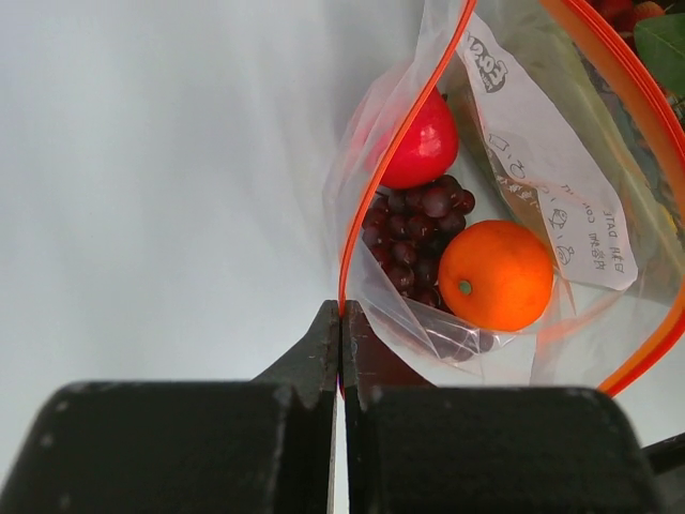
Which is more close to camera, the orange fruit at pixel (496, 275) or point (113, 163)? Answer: the orange fruit at pixel (496, 275)
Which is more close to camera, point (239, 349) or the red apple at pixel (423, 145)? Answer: the red apple at pixel (423, 145)
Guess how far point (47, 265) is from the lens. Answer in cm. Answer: Close to 29.3 centimeters.
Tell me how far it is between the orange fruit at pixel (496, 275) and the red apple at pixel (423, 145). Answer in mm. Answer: Roughly 89 millimeters.
